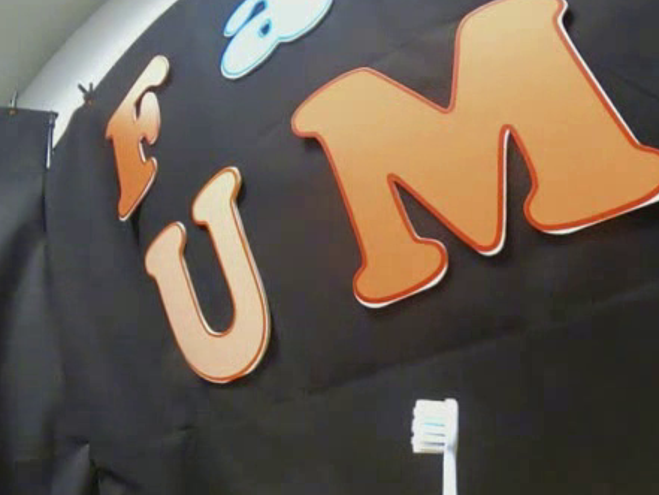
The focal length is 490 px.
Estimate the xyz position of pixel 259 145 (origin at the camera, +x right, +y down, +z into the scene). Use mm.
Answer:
(-90, -145, 582)

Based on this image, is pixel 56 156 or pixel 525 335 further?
pixel 56 156

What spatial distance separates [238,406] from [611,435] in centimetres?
46.5

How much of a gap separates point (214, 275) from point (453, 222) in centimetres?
34.3

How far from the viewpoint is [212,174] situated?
63.7 centimetres

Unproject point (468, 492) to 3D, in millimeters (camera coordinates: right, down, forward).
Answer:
(139, 289, 424)

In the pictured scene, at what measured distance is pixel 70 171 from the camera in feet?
2.845

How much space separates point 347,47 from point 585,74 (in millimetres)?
267

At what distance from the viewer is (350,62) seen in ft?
1.667

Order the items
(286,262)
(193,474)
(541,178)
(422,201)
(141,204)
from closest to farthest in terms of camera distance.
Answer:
(541,178), (422,201), (286,262), (193,474), (141,204)

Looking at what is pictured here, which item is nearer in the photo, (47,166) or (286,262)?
(286,262)

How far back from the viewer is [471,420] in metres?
0.423

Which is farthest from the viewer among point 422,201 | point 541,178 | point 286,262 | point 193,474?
point 193,474

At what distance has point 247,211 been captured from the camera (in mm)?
590

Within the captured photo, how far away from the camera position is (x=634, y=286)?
339mm

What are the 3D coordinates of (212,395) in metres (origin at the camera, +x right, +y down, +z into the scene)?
(-0.172, 0.226, 0.635)

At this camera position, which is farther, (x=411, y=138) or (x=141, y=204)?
(x=141, y=204)

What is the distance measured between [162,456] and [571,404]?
0.621m

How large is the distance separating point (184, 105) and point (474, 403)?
0.627m

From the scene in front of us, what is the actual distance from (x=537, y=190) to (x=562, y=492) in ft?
1.090

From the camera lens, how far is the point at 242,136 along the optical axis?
603 millimetres

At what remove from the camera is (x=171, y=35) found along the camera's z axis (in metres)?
0.768

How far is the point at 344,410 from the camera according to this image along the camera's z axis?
50.8 centimetres
